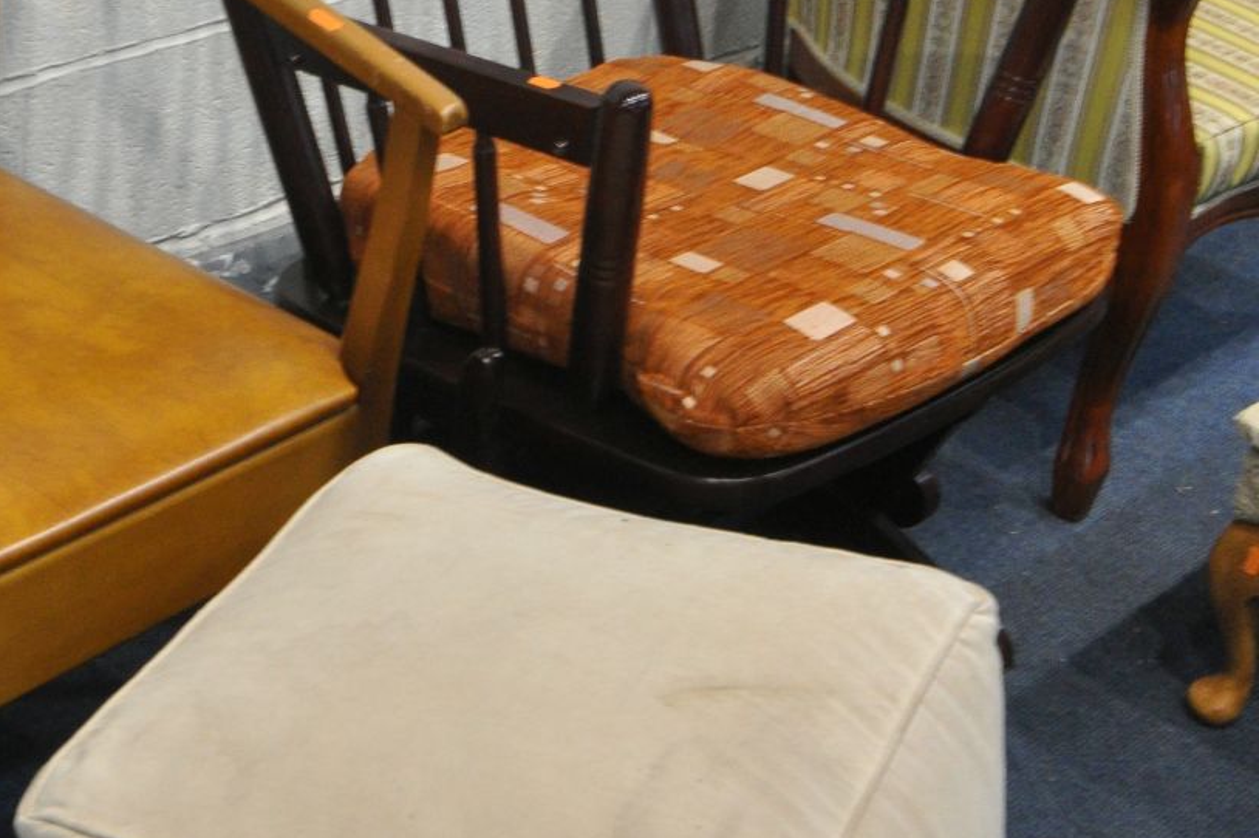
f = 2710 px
What would a ruler say the orange patterned seat cushion @ x=774, y=258 is, lengthwise, in m? Roughly is fine. Number only. 0.5
